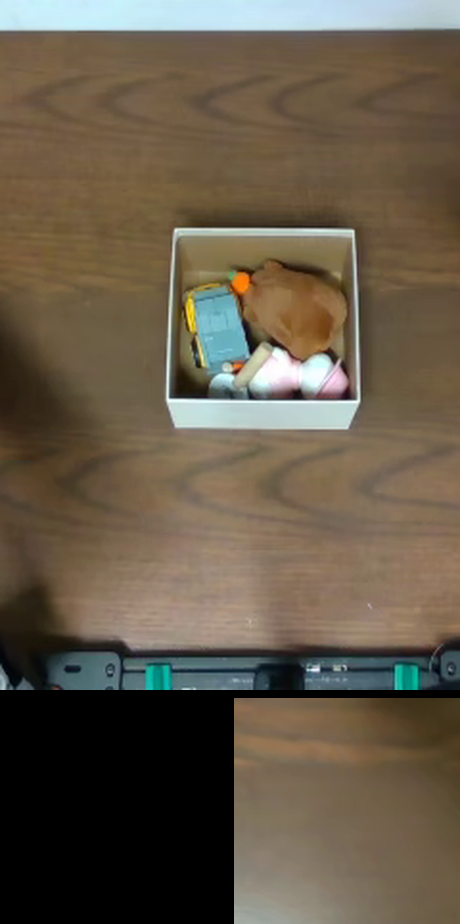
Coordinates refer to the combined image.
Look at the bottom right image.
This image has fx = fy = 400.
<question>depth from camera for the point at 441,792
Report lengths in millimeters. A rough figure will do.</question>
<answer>322</answer>
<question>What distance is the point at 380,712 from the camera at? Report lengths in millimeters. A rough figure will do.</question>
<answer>322</answer>
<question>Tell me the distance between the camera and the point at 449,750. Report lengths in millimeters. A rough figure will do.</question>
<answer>325</answer>
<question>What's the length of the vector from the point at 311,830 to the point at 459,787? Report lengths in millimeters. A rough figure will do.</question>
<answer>122</answer>
